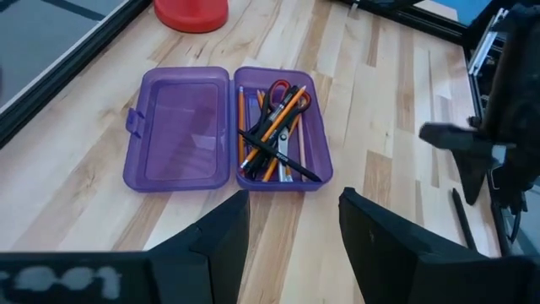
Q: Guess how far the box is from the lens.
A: The camera sees the box at a depth of 42.7 centimeters.
